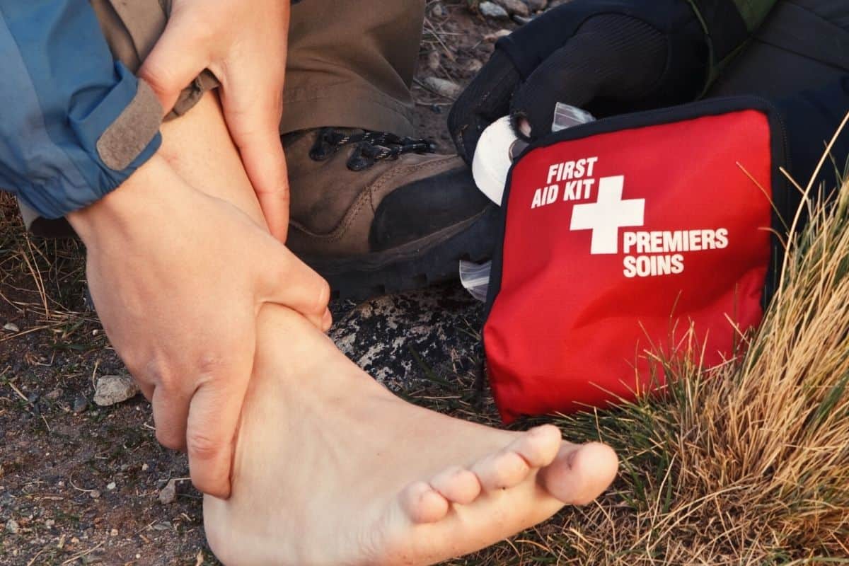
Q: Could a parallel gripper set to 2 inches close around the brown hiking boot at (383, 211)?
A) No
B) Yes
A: A) No
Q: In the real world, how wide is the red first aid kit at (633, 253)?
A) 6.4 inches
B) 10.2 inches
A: A) 6.4 inches
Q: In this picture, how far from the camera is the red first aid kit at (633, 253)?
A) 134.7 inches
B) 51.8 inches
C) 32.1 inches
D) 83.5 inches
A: C) 32.1 inches
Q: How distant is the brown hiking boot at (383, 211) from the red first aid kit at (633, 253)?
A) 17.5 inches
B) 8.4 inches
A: B) 8.4 inches
